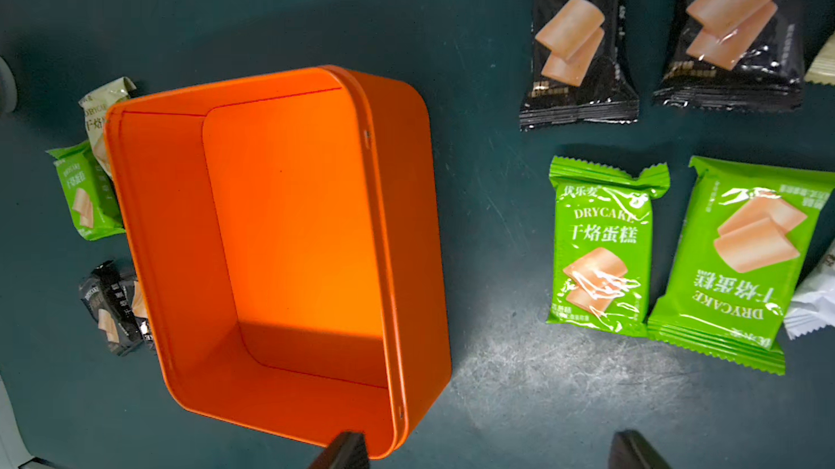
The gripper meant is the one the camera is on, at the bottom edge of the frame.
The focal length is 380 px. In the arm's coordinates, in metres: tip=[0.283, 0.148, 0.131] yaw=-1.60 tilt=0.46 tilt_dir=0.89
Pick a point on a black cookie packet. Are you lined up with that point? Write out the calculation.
Black cookie packet: at (737, 58)
Going straight down, the gripper lands at: (563, 311)
Offset right in the image ~ 0.062 m
Offset up in the image ~ 0.106 m
Image right, in the arm's axes = (cos(yaw), sin(yaw)) = (cos(-1.60), sin(-1.60)) = (-0.029, -1.000)
Image up, in the arm's axes = (-sin(yaw), cos(yaw)) = (1.000, -0.029)
Move = offset right * image right + offset up * image up = 0.062 * (-0.029, -1.000) + 0.106 * (1.000, -0.029) = (0.104, -0.065) m
New position = tip + move = (0.283, 0.148) + (0.104, -0.065) = (0.387, 0.083) m
Distance to move = sqrt(0.104**2 + (-0.065)**2) = 0.123 m
Lined up (within 0.02 m)? 0.123 >= 0.02, so no
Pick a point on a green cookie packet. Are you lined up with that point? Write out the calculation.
Green cookie packet: at (752, 212)
Going straight down, the gripper lands at: (563, 311)
Offset right in the image ~ 0.074 m
Offset up in the image ~ 0.051 m
Image right, in the arm's axes = (cos(yaw), sin(yaw)) = (cos(-1.60), sin(-1.60)) = (-0.029, -1.000)
Image up, in the arm's axes = (-sin(yaw), cos(yaw)) = (1.000, -0.029)
Move = offset right * image right + offset up * image up = 0.074 * (-0.029, -1.000) + 0.051 * (1.000, -0.029) = (0.049, -0.075) m
New position = tip + move = (0.283, 0.148) + (0.049, -0.075) = (0.332, 0.073) m
Distance to move = sqrt(0.049**2 + (-0.075)**2) = 0.090 m
Lined up (within 0.02 m)? 0.090 >= 0.02, so no
